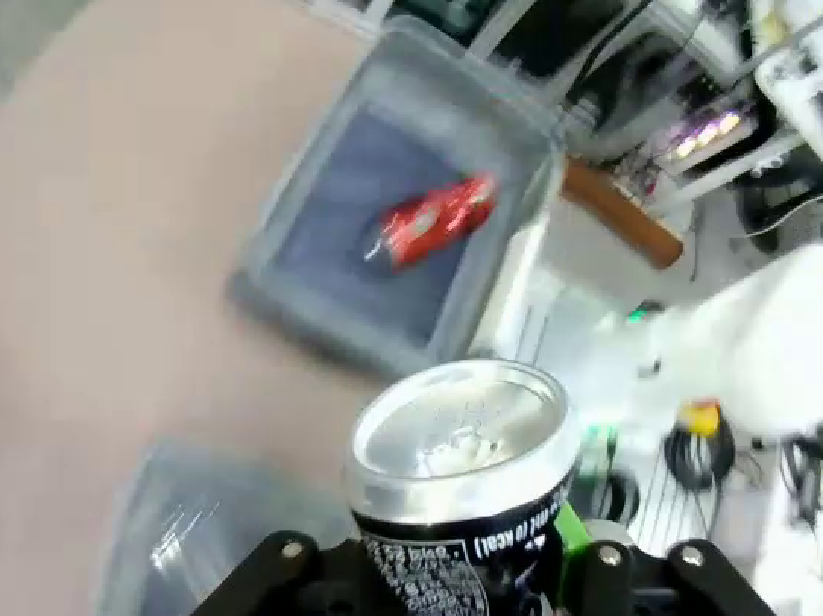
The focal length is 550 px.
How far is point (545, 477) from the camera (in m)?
0.10
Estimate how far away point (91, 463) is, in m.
0.38
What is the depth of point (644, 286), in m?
1.75
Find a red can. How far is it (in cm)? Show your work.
Position in the image: (430, 219)
Edge pixels: (419, 198), (444, 248)
Size in pixels = sqrt((444 - 419)**2 + (248 - 198)**2) = 56 px
Physical size ~ 5.8 cm
Distance = focal length * physical size / size in pixels = 550 * 5.8 / 56 = 57.0 cm
